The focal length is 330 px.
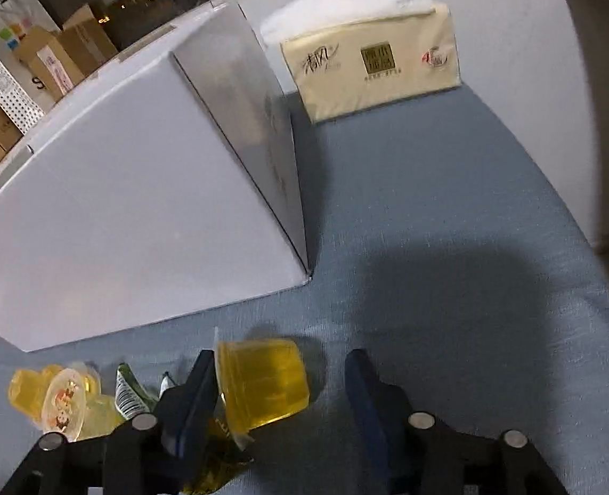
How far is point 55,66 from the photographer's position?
0.536 m

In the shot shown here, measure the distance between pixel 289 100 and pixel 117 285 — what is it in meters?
0.232

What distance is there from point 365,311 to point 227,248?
6.6cm

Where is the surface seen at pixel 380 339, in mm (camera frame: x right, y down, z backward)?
(32, 38, -131)

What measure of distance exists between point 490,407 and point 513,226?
89 mm

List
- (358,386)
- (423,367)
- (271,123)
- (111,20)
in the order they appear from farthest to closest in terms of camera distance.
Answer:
(111,20)
(271,123)
(423,367)
(358,386)

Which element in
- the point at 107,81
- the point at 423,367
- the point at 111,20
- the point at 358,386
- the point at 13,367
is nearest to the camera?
the point at 358,386

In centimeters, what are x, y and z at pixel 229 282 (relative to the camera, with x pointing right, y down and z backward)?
(-3.6, 1.6, -15.4)

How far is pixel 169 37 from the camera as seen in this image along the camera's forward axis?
0.297 m

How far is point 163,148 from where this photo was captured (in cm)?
9.6

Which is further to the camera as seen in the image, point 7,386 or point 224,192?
point 7,386

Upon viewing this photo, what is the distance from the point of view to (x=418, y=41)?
0.654ft

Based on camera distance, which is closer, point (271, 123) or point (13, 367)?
point (271, 123)

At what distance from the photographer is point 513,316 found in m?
0.115

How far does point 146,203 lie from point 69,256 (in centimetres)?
5.8

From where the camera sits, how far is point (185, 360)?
0.510ft

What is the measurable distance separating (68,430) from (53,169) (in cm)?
12.5

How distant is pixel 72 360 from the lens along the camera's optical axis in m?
0.185

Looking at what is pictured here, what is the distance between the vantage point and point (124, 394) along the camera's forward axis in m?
0.108

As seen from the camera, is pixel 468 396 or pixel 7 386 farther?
pixel 7 386

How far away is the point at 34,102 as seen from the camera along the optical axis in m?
0.545

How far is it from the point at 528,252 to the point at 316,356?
4.40 inches

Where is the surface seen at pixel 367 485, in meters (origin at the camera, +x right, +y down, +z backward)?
(0.025, 0.085, -0.095)
